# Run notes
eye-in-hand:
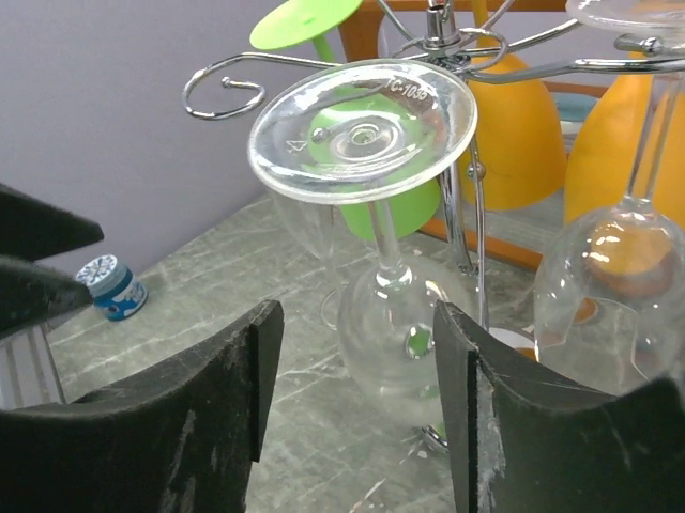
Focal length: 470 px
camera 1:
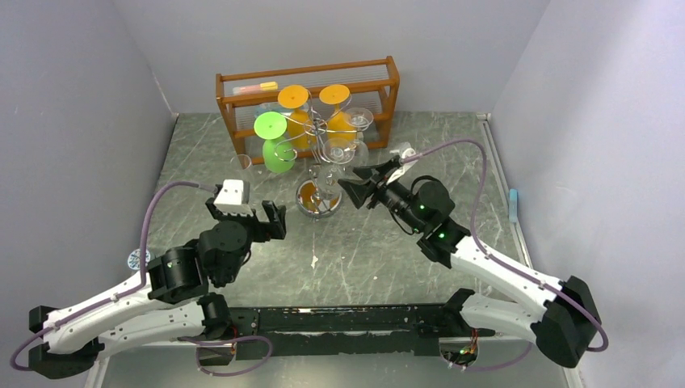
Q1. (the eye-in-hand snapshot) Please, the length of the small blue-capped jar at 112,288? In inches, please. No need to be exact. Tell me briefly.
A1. I'd say 4 inches.

